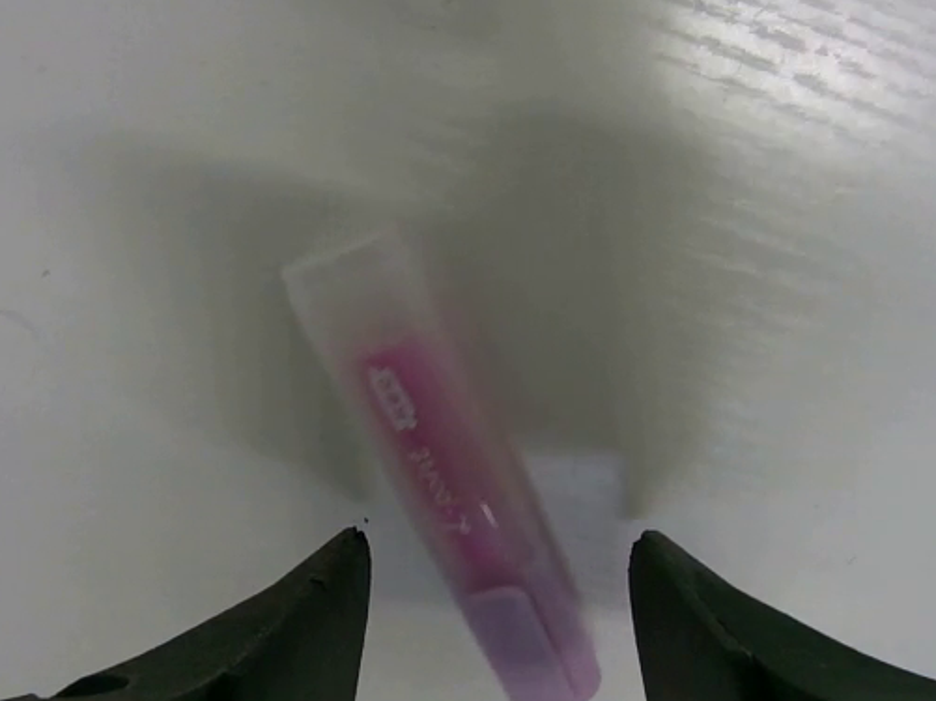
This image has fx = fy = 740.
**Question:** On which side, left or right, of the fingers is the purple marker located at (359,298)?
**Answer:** Left.

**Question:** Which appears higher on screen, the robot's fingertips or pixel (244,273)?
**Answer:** Pixel (244,273).

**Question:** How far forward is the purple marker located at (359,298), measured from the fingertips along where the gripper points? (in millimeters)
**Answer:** 23 mm.

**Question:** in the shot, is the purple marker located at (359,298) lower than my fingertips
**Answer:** No.

